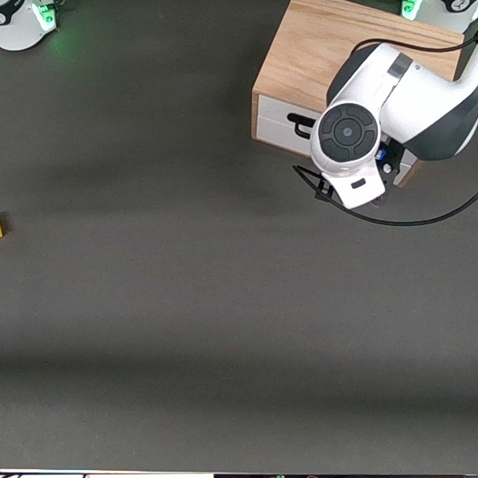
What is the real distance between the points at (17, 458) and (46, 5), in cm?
100.7
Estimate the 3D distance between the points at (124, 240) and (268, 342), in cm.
36.3
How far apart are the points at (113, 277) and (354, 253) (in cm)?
50.1
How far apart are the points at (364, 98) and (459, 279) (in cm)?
59.9
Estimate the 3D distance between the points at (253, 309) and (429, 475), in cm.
42.1
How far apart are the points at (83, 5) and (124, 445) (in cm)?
102.3
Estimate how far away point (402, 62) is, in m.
0.624
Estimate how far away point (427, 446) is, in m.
0.927
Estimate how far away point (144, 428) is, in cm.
95.8
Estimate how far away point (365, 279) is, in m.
1.035
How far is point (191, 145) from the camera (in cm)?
115.9
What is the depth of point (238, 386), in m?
0.979
